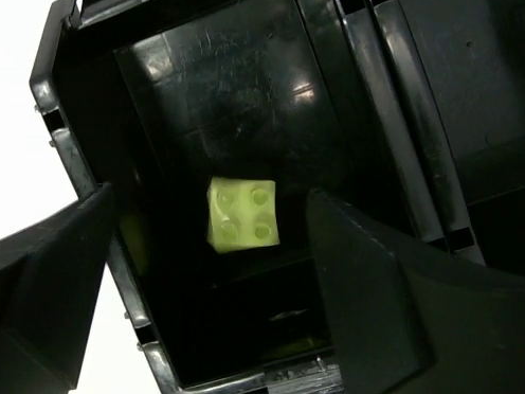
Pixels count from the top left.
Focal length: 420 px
how wide would u say the small lime-green square brick @ (241, 207) is
Roughly is fine. Spell it out.
Thirty-three millimetres
Could you estimate how far the small lime-green square brick @ (241, 207) is from the camera? Roughly is fine. Spell it out.
Two hundred eight millimetres
